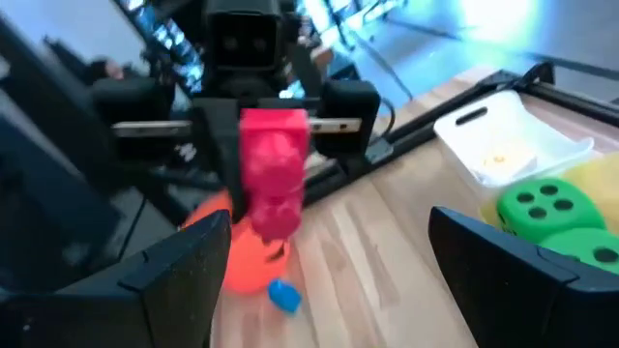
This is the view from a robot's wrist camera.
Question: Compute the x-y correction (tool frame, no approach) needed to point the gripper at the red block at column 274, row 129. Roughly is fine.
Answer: 3 cm left and 2 cm up should do it.

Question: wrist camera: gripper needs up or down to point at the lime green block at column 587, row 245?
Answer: Needs to go down.

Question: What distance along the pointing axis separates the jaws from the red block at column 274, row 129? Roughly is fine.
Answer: The red block at column 274, row 129: 5 cm.

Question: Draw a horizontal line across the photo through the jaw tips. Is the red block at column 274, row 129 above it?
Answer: Yes.

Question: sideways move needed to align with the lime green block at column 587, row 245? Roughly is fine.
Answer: That's 25 cm right.

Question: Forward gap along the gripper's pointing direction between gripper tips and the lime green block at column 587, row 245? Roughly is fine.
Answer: The lime green block at column 587, row 245 is 15 cm ahead.

